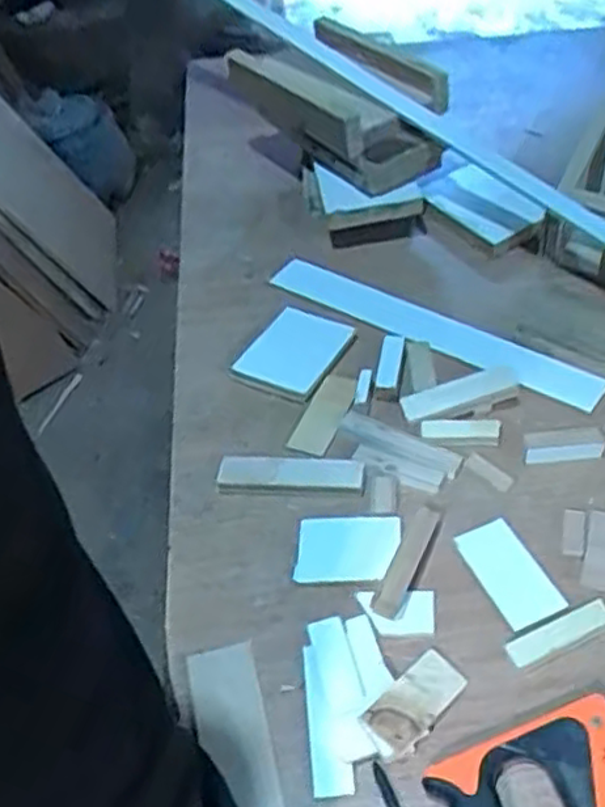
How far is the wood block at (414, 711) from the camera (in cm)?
51.0
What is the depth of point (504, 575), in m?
0.574
